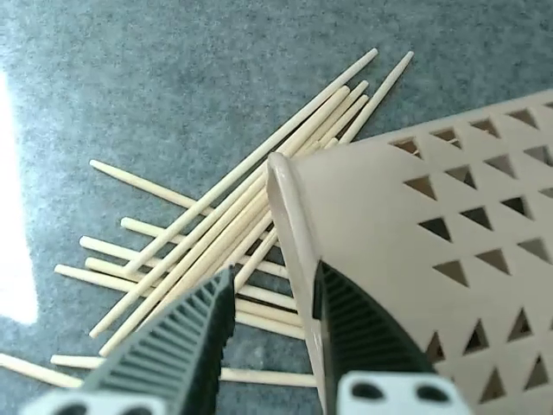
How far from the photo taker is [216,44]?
234 mm

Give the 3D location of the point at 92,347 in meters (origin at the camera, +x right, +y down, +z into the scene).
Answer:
(-0.091, 0.069, 0.196)

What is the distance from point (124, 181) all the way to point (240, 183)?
64 millimetres

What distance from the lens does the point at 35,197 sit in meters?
0.212

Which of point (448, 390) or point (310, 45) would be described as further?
point (310, 45)

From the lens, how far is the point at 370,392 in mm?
79

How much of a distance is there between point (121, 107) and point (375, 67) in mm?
150

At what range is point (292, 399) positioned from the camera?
19.1cm

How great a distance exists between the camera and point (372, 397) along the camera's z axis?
0.078 m

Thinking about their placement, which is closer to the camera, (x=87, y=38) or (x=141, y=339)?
(x=141, y=339)

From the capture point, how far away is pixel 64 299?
20.1 cm

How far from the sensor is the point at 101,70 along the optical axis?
230mm

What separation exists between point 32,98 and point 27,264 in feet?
0.314

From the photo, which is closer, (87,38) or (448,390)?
(448,390)

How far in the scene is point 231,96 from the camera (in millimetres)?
227

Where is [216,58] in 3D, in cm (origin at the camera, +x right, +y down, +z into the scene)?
(-3.5, -8.9, 23.2)

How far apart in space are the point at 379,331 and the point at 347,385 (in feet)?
0.080

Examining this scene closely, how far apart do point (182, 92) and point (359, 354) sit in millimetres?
185

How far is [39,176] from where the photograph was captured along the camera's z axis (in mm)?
215

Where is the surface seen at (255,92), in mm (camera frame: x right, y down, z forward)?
(-12, -68, 227)

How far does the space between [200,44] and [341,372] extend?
0.683 ft
